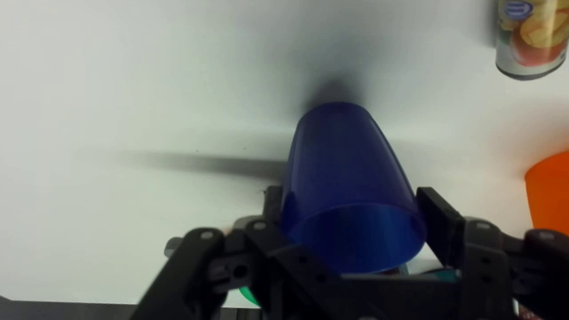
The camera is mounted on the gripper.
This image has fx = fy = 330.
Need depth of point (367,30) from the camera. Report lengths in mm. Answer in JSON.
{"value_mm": 170}
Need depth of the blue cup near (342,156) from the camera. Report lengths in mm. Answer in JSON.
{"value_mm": 149}
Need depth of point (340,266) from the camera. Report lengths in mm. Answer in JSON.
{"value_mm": 172}
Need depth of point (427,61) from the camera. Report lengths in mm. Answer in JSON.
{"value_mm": 184}
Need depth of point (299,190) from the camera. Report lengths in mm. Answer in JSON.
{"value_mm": 143}
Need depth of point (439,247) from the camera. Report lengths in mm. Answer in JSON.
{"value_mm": 138}
